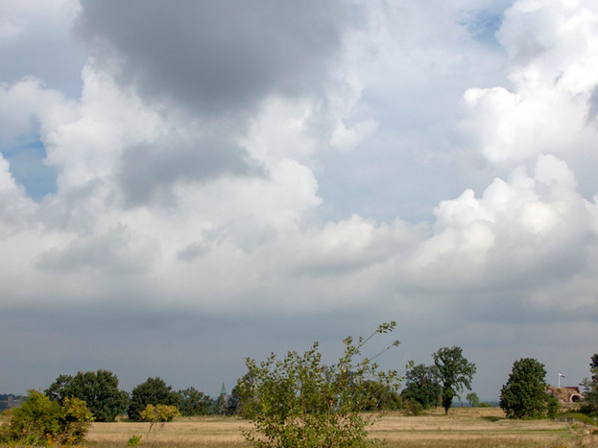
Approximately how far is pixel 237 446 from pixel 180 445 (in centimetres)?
310

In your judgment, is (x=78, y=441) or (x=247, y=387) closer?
(x=247, y=387)

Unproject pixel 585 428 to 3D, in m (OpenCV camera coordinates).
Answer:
(27.98, 20.17, 58.75)

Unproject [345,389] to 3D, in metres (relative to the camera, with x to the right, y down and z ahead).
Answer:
(0.81, 2.89, 10.63)

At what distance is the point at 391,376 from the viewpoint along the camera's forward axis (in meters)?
10.9

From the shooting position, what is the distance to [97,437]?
42.3m

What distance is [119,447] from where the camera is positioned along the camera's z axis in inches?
1163

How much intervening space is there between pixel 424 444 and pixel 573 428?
108ft

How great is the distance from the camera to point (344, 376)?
1071 cm

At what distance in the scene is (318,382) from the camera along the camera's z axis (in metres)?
10.6

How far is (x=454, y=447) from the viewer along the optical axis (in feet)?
115

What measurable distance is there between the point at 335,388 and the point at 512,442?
122 feet

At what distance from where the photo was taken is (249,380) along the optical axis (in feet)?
35.7

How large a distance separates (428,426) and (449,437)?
2934 centimetres

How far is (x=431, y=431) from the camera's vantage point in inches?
2514

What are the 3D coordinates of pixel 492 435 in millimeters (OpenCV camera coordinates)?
(17799, 19532, 55455)

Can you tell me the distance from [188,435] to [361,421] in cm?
4416

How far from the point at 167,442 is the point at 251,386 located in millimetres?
28705

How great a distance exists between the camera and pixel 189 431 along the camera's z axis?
60.4m
